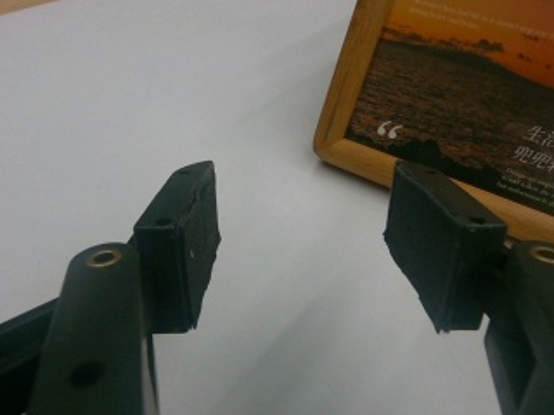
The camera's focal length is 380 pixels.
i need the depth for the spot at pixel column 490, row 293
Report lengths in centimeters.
7.7
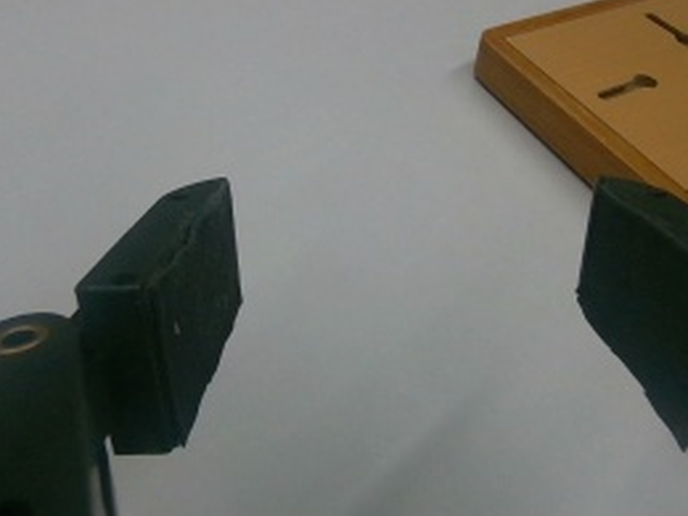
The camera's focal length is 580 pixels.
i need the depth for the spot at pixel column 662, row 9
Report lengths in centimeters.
27.3
